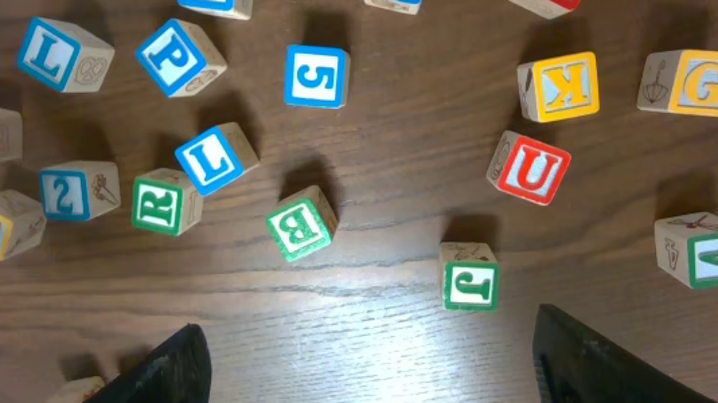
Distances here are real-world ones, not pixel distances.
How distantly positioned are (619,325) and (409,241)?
14.4cm

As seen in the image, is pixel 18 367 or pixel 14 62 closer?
pixel 14 62

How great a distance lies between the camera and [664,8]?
23.0cm

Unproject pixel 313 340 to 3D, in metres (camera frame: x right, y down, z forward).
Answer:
(-0.031, 0.094, 0.298)

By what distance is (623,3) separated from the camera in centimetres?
23.1

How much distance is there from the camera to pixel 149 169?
0.905 feet

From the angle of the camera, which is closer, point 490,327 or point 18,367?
point 490,327

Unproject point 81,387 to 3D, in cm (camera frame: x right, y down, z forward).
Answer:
(-19.8, 13.3, 31.0)

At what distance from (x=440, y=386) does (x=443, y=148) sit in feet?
0.534

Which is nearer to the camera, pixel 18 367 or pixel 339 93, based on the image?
pixel 339 93

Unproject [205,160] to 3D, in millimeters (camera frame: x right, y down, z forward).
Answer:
(-85, -23, 240)

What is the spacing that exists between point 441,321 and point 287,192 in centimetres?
13.0

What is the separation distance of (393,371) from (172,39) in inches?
9.66

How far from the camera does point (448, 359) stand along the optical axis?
0.294 meters

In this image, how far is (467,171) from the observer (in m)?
0.260

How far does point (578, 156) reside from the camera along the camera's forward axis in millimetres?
253

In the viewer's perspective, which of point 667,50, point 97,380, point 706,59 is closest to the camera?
point 706,59

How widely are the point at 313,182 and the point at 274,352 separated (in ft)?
0.409

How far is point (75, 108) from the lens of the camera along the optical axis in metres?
0.269

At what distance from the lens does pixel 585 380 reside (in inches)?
2.96

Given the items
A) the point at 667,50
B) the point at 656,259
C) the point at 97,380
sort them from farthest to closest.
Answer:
1. the point at 97,380
2. the point at 656,259
3. the point at 667,50

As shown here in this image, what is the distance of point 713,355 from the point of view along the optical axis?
0.910 feet
